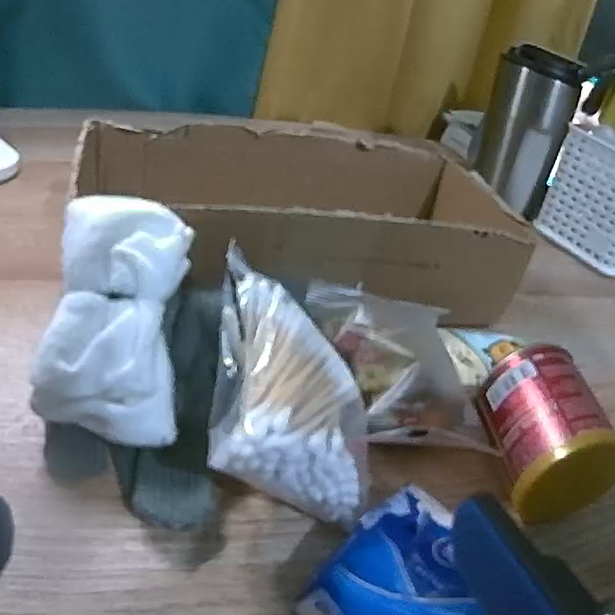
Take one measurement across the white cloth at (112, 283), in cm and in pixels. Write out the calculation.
Physical size: about 9.1 cm
Opposite edges: (100, 438), (120, 196)
Size in pixels = sqrt((120 - 100)^2 + (438 - 196)^2) = 243 px
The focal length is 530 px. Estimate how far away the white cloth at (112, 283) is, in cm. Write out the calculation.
Distance from the camera = focal length * physical size / size in pixels = 530 * 9.1 / 243 = 19.8 cm
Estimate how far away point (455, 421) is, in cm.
21.0
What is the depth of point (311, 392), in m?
0.183
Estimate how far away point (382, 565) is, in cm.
16.0
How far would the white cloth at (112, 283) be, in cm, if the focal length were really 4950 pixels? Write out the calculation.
Distance from the camera = focal length * physical size / size in pixels = 4950 * 9.1 / 243 = 185.4 cm
